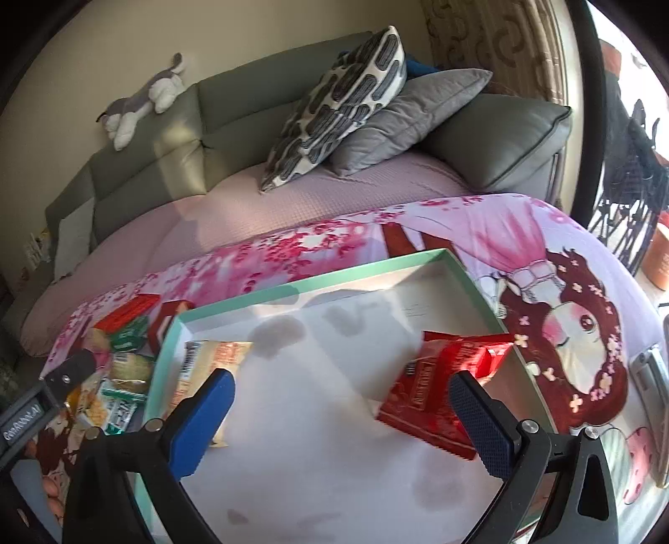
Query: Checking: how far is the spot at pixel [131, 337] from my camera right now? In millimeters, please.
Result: 233
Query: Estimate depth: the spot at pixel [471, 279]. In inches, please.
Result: 8
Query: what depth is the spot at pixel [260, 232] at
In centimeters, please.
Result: 42
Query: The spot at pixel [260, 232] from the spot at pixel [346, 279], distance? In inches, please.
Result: 10
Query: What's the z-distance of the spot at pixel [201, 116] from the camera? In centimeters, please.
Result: 79
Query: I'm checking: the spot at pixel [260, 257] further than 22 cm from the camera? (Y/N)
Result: Y
